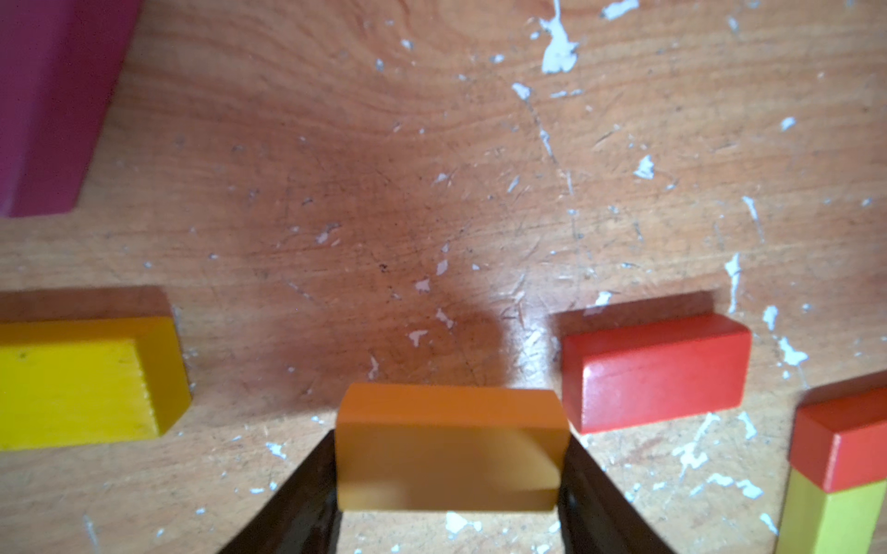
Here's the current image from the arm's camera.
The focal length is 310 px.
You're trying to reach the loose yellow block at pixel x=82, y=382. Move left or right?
left
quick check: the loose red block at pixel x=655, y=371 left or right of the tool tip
right
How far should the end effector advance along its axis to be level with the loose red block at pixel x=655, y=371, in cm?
1.4
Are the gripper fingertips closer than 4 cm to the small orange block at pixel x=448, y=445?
yes
